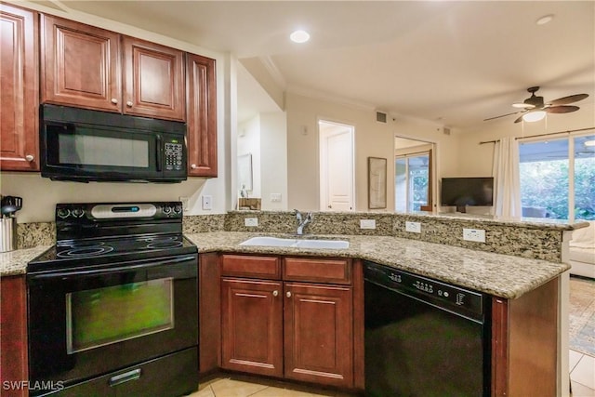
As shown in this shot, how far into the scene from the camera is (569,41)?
2646 mm

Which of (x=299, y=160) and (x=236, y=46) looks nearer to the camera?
(x=236, y=46)

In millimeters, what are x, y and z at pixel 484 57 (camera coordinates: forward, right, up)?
(2969, 2010, 1516)

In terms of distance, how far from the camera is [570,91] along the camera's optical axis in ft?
13.3

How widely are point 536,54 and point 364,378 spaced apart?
3575 mm

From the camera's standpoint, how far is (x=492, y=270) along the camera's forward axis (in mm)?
1223

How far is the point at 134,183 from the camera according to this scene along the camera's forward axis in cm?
203

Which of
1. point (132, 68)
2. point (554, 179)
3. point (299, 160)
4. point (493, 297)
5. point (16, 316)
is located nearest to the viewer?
point (493, 297)

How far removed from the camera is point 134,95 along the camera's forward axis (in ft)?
5.96

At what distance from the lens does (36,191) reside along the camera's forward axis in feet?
5.77

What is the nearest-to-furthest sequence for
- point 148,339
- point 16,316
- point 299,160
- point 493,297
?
point 493,297
point 16,316
point 148,339
point 299,160

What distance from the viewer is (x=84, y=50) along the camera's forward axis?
1.69 meters

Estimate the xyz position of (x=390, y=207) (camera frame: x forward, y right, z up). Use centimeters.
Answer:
(506, 171, -17)

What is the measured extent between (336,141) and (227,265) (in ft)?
12.1

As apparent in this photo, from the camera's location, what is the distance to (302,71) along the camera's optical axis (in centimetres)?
329

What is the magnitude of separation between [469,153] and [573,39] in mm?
3886

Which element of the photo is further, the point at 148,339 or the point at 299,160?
the point at 299,160

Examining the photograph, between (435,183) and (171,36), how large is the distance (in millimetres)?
5615

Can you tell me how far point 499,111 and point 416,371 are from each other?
538cm

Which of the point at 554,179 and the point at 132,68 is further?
the point at 554,179

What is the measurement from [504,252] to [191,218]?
209cm

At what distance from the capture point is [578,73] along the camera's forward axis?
3422mm

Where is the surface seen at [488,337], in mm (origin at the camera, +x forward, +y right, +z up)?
(1038, 717, -520)
